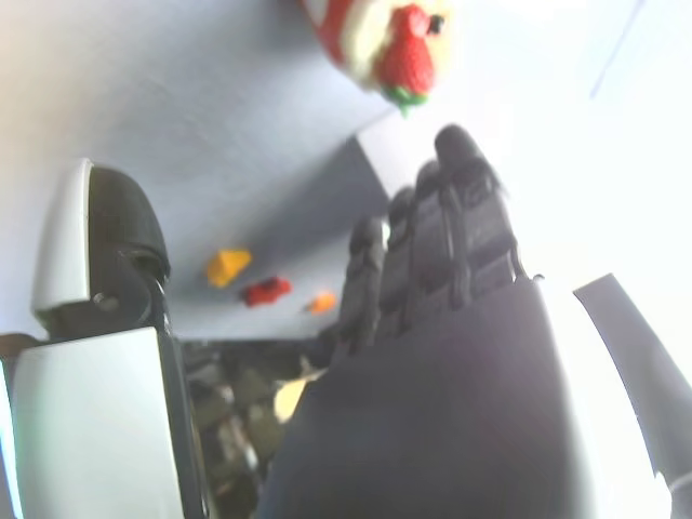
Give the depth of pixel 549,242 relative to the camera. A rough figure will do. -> 9 in
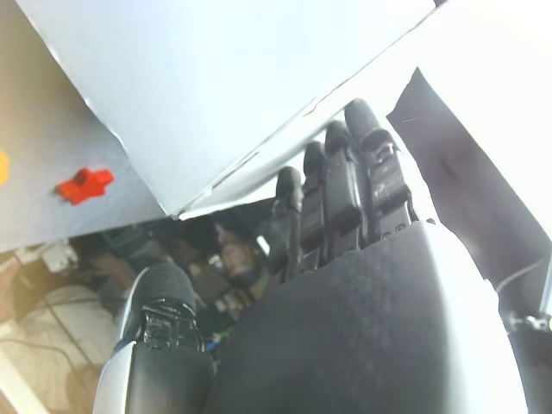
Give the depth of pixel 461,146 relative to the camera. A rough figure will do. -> 18 in
